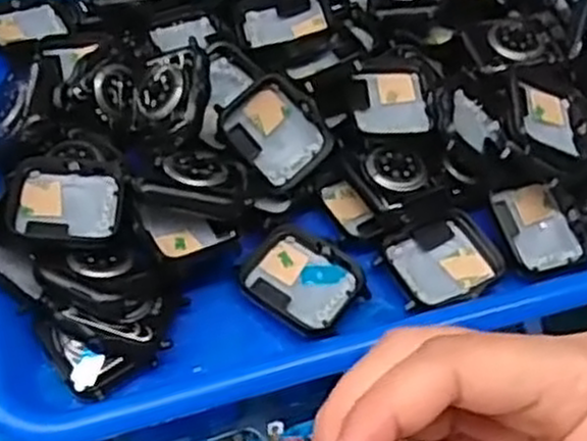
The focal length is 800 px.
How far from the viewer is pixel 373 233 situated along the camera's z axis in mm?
325

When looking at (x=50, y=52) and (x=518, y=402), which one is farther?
(x=50, y=52)

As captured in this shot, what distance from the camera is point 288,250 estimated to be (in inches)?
12.56

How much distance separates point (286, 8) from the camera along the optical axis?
36.5cm

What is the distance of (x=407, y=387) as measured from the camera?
7.79 inches

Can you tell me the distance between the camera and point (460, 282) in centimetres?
32.3

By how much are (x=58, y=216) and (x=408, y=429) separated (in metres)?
0.159

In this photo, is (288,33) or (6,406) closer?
(6,406)

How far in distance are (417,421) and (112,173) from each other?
16.0cm

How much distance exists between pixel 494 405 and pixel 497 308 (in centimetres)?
12.0

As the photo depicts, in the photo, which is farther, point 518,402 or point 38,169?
point 38,169

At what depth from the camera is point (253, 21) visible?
363 millimetres

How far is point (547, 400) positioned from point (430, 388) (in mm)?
28

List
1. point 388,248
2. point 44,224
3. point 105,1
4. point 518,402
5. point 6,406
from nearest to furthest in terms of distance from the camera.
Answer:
1. point 518,402
2. point 6,406
3. point 44,224
4. point 388,248
5. point 105,1

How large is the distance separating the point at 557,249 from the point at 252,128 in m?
0.133

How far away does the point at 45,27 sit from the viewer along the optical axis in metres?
0.375

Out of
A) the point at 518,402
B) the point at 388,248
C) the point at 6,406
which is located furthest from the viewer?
the point at 388,248

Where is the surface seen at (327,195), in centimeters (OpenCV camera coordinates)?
(1.4, -1.1, 33.8)

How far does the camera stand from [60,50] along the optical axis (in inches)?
13.69

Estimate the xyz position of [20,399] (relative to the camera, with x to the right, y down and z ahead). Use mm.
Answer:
(-90, 59, 261)

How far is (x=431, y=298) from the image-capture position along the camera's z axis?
1.031 feet

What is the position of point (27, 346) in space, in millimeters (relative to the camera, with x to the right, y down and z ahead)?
(-94, 44, 277)

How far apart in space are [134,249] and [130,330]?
0.031 m
